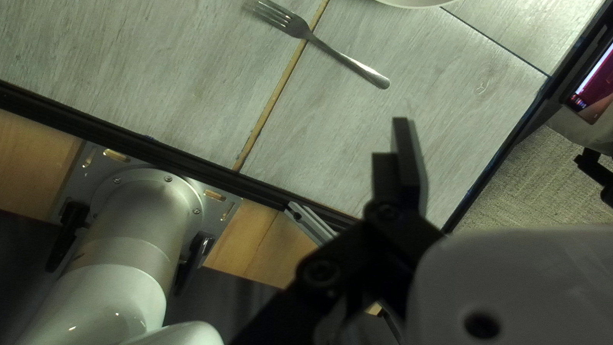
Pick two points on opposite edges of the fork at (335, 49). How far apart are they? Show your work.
Physical size: about 17.7 cm
Edge pixels: (256, 3), (389, 81)
Size in pixels = sqrt((389 - 256)^2 + (81 - 3)^2) = 154 px
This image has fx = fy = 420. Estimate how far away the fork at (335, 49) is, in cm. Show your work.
Depth = focal length * physical size / size in pixels = 420 * 17.7 / 154 = 48.3 cm
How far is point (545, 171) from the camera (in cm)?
157.6
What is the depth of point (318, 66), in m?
0.487
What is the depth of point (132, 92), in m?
0.459
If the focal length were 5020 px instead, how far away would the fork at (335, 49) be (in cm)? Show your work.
Depth = focal length * physical size / size in pixels = 5020 * 17.7 / 154 = 577.0 cm
